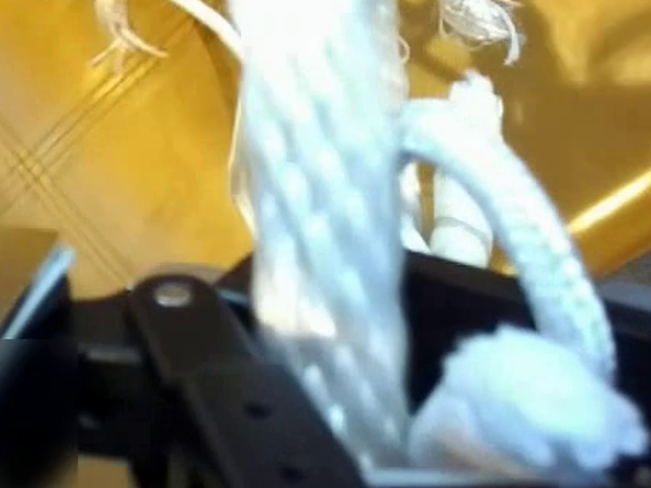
how far away is pixel (152,153) from the camera in this shot
Approximately 0.506 metres.
Pixel (643,226) is how far from the camera?
Approximately 0.510 metres.
So how far away from us is pixel (109,16) in this picture?
Approximately 0.482 metres.
